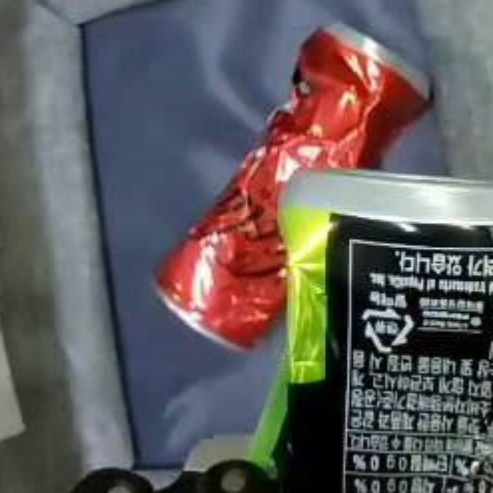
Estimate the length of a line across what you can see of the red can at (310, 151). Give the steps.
True size ≈ 12.8 cm
Edges: (190, 321), (384, 48)
Size in the image = √((384 - 190)² + (321 - 48)²) = 335 px
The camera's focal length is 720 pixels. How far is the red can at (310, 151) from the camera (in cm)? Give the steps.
Distance = focal length · true size / size in the image = 720 · 12.8 / 335 = 27.5 cm
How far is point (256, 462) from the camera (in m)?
0.115
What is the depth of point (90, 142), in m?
0.323
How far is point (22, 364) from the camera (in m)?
0.274
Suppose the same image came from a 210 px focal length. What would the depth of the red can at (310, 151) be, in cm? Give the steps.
Distance = focal length · true size / size in the image = 210 · 12.8 / 335 = 8.0 cm
